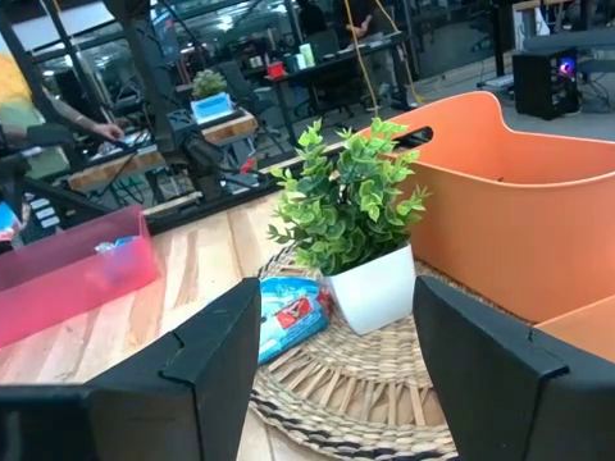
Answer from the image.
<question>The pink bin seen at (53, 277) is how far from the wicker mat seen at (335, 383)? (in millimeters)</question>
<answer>390</answer>
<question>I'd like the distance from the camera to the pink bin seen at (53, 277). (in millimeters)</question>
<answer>506</answer>
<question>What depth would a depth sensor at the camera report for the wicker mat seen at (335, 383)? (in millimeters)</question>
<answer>308</answer>
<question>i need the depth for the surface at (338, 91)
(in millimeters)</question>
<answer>4447</answer>
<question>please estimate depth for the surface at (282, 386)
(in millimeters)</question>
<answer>318</answer>
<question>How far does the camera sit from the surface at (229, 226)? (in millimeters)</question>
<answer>668</answer>
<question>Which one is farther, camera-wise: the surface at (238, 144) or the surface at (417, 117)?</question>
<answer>surface at (238, 144)</answer>
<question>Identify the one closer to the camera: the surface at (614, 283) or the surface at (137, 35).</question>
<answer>surface at (614, 283)</answer>
